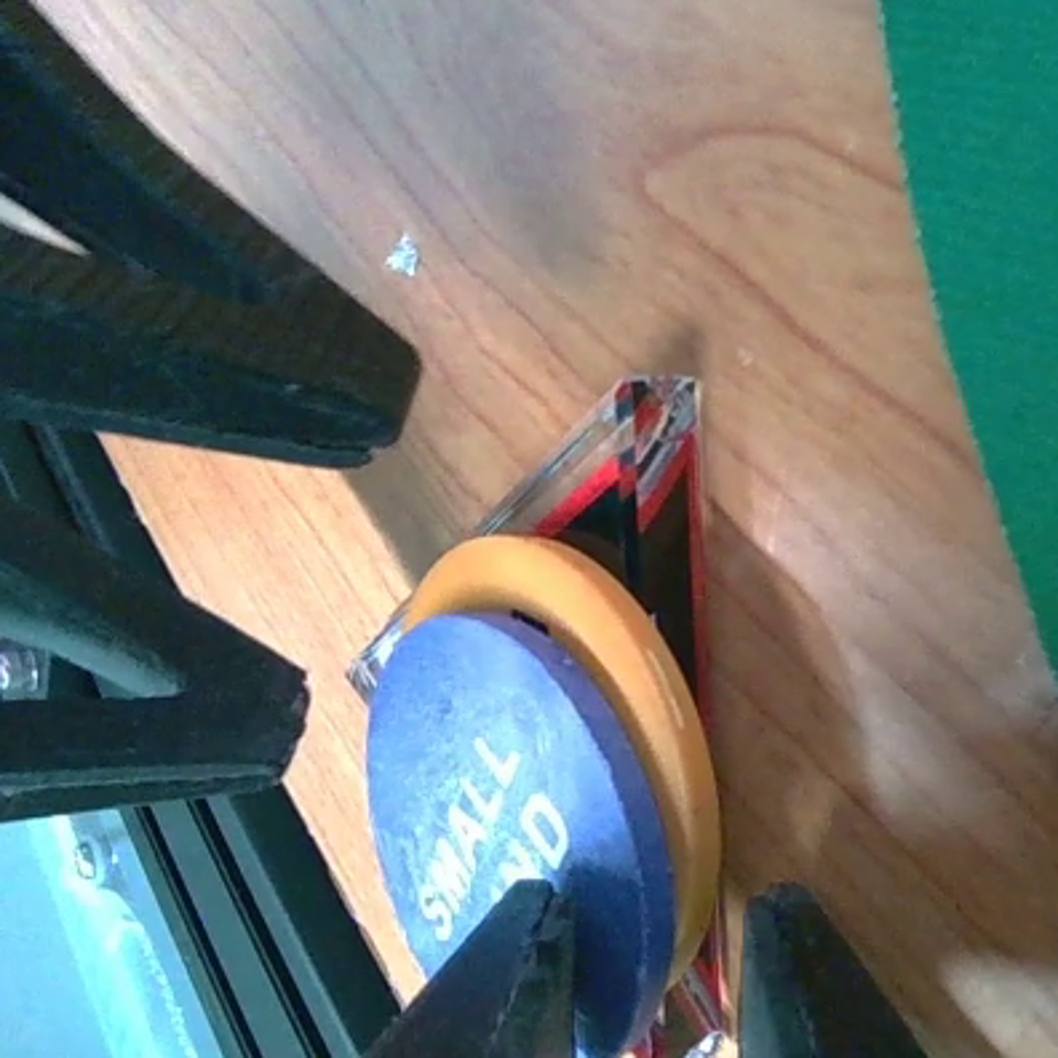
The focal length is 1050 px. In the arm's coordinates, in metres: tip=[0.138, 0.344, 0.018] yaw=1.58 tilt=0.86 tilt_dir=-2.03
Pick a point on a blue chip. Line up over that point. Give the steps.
Blue chip: pixel (506, 773)
Going straight down, the gripper lands at: (672, 923)
Error right in the picture ≈ -0.014 m
Error up in the picture ≈ 0.013 m
Picture right, in the arm's axes = (cos(yaw), sin(yaw)) = (cos(1.58), sin(1.58)) = (-0.009, 1.000)
Picture up, in the arm's axes = (-sin(yaw), cos(yaw)) = (-1.000, -0.009)
Move = error right × picture right + error up × picture up = -0.014 × (-0.009, 1.000) + 0.013 × (-1.000, -0.009) = (-0.013, -0.014) m
New position = tip + move = (0.138, 0.344) + (-0.013, -0.014) = (0.125, 0.330) m
Length of the move = √((-0.013)² + (-0.014)²) = 0.019 m
Lined up before moving (within 0.02 m)? 0.019 < 0.02, so yes
